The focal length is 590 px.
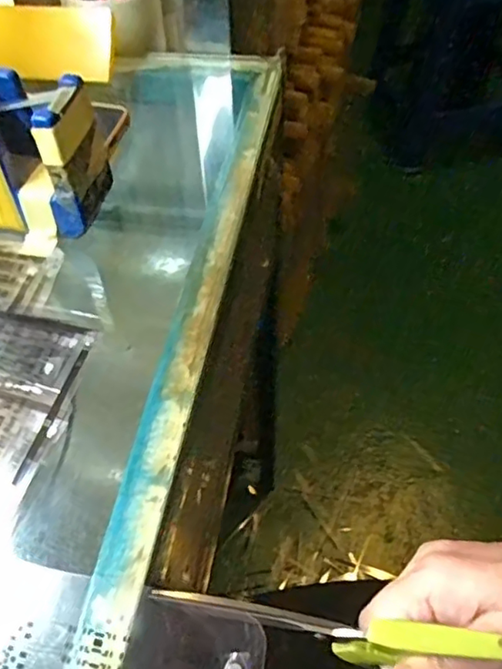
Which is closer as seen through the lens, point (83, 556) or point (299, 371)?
point (83, 556)

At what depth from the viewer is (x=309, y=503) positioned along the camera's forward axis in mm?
1058

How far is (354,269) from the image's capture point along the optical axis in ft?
4.04

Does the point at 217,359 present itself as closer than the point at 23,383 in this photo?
No

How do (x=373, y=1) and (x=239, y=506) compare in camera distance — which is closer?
(x=373, y=1)

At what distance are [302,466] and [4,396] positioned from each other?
2.894ft

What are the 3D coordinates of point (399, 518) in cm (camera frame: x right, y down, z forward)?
(26.4, 32.9, 104.3)

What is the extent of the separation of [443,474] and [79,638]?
1.00 m

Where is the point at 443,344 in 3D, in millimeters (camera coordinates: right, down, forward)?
(418, 26, 1319)

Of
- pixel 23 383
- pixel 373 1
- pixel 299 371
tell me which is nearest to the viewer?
pixel 23 383

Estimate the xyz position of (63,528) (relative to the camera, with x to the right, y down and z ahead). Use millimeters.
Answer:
(-83, 86, 250)

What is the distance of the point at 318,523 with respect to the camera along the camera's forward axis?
1.03 meters

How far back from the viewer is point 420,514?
1047 mm

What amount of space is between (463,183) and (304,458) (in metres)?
0.74

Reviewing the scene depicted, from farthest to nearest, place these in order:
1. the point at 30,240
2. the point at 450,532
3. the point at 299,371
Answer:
the point at 299,371, the point at 450,532, the point at 30,240

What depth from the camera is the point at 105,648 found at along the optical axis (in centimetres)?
20.9

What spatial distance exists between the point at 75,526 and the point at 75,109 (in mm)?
221

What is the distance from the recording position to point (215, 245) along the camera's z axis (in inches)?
14.61

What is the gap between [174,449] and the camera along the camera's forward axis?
0.28m

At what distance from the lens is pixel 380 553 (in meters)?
1.01

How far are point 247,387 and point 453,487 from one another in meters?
0.42

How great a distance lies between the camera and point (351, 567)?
99.3cm

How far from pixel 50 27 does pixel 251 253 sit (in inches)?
24.19
